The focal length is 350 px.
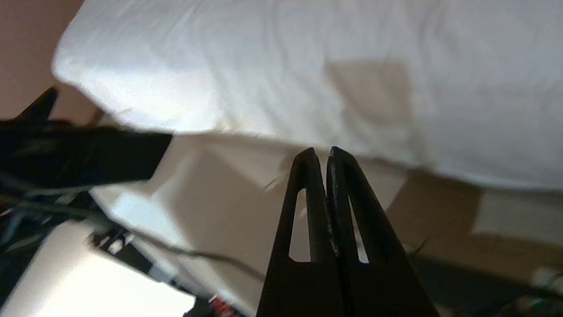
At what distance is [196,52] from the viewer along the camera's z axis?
72.4 centimetres

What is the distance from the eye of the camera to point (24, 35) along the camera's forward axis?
178.5 centimetres

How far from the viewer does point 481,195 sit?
0.815 m

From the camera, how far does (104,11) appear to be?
1.094 metres

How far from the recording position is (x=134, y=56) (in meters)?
0.886

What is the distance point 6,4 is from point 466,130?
2092 millimetres

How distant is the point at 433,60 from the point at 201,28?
0.482m

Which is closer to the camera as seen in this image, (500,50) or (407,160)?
(500,50)

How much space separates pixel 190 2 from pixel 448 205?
782 mm

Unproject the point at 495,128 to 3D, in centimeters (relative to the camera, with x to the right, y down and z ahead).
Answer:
(27.0, -3.8, 42.2)

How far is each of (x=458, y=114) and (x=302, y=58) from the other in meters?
0.250

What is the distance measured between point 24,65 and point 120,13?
3.696ft

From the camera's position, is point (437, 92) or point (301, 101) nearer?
point (437, 92)

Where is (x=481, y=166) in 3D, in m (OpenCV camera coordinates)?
(0.300, 0.012, 0.501)

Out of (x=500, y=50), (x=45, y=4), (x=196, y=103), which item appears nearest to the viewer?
(x=500, y=50)

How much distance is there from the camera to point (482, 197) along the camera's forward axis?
0.810m

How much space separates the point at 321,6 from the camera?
55.5cm

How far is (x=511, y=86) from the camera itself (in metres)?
0.378

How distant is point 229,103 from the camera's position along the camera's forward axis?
29.57 inches

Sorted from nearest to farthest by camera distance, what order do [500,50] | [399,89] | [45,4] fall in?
[500,50] < [399,89] < [45,4]

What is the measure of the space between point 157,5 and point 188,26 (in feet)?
0.700

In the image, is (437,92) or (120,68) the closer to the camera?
(437,92)

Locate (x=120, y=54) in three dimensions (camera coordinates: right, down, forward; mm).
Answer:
(-411, -267, 931)
